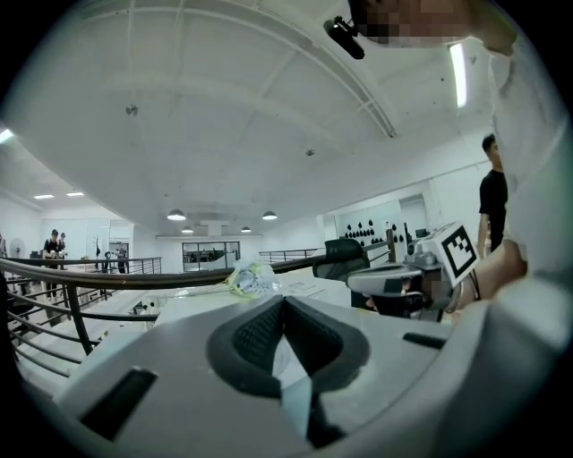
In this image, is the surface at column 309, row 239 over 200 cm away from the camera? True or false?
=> true
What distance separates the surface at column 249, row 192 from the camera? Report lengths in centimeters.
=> It's 535.3 cm away.
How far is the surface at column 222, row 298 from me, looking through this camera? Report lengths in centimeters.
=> Approximately 26.3 cm.
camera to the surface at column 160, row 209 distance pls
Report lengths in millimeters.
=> About 4712 mm.
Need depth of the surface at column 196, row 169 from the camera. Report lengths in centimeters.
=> 337.5 cm or so.
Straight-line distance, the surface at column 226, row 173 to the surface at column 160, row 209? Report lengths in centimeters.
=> About 393.4 cm.
